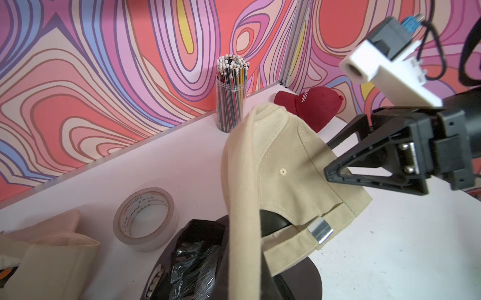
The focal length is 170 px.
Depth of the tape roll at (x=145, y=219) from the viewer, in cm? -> About 33.6 cm.
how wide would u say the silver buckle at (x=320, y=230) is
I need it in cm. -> 2.2 cm or so.
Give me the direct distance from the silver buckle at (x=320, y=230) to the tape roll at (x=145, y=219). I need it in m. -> It's about 0.322 m.
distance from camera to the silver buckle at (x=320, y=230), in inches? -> That's 7.0 in.
